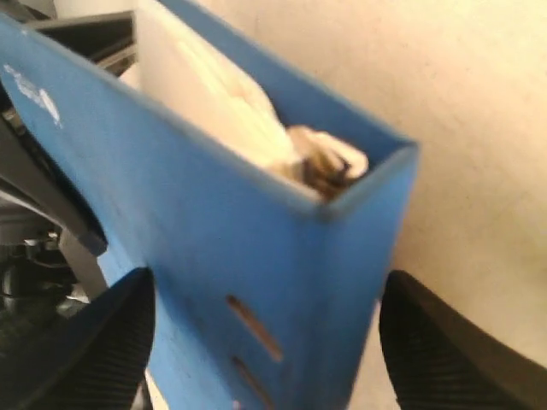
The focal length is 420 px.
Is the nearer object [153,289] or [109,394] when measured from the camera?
[109,394]

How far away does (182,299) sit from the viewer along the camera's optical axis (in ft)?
0.382

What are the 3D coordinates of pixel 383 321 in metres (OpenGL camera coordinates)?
(0.030, -0.036, -0.115)

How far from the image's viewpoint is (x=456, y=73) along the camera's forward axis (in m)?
0.110

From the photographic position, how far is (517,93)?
97mm

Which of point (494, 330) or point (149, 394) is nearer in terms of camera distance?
point (494, 330)

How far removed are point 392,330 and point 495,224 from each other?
0.036m

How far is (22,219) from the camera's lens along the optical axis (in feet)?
1.499

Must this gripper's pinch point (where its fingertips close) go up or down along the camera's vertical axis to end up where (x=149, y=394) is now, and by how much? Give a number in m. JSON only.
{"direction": "down", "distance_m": 0.125}

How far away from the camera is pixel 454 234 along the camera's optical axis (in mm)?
112

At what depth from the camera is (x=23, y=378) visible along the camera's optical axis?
0.068 meters

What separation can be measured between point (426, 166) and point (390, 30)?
0.141 feet

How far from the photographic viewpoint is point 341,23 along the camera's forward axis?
0.144 meters

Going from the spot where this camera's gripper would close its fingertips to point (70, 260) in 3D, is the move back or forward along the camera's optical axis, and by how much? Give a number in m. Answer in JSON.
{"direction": "forward", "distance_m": 0.365}

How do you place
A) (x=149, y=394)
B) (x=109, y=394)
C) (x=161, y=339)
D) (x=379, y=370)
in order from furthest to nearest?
1. (x=149, y=394)
2. (x=161, y=339)
3. (x=379, y=370)
4. (x=109, y=394)

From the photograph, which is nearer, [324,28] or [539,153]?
[539,153]

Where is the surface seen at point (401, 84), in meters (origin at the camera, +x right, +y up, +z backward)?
(0.038, 0.030, -0.124)

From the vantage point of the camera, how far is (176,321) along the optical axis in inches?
5.22

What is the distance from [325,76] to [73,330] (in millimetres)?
112

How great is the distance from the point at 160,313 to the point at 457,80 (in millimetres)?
116

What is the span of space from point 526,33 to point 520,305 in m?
0.062

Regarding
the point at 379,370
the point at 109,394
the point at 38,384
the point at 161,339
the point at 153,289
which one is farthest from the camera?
the point at 161,339

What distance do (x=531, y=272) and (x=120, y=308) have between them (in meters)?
0.093

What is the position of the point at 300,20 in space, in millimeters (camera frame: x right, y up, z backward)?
(11, 64, -162)

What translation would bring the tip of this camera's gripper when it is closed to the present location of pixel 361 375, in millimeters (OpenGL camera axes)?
(30, -31, -22)

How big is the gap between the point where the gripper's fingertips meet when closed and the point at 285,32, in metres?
0.107

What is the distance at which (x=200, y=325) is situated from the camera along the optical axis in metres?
0.115
